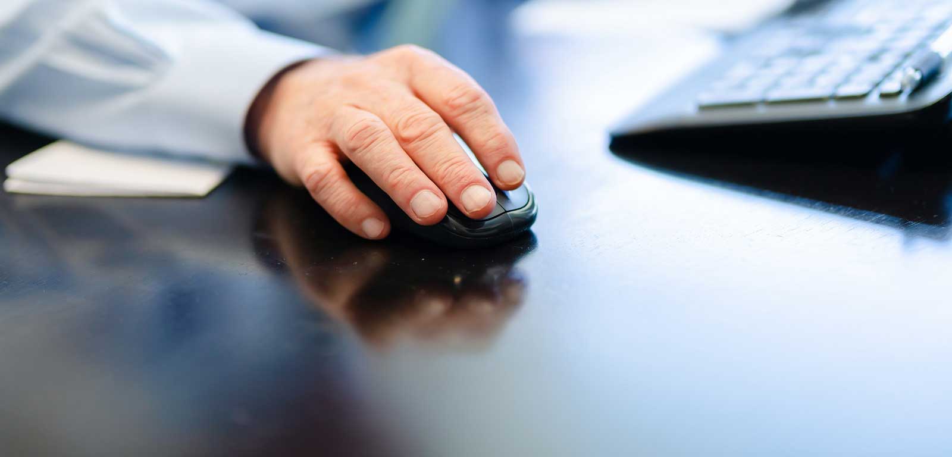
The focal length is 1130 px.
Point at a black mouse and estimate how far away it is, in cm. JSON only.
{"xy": [458, 223], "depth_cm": 58.0}
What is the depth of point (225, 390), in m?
0.490
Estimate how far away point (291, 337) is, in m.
0.521
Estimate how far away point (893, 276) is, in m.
0.532
